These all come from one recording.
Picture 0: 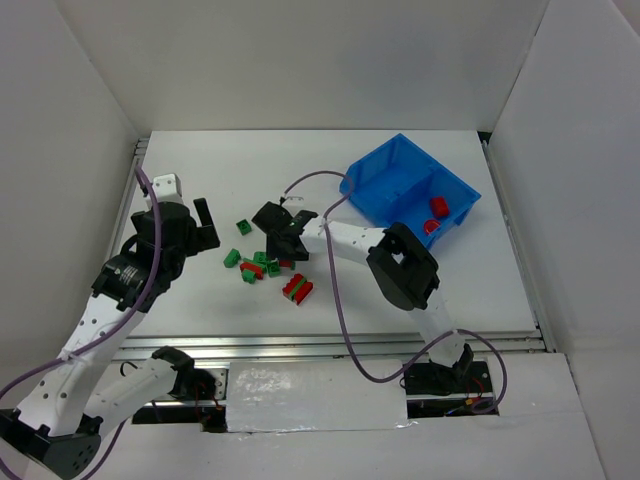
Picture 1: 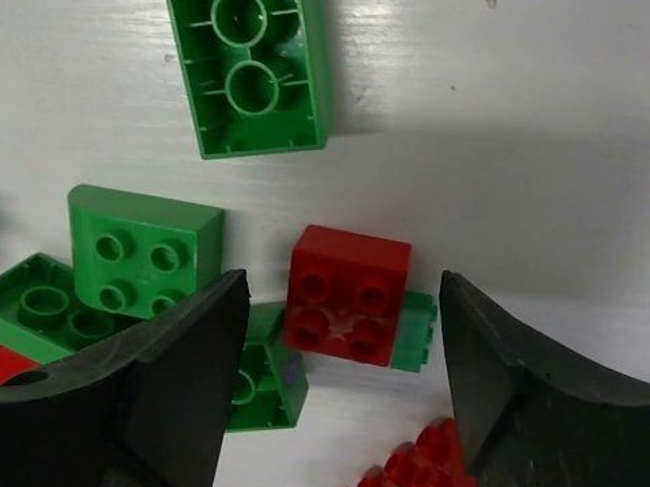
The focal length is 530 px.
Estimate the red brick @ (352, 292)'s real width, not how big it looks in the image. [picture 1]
3.1 cm
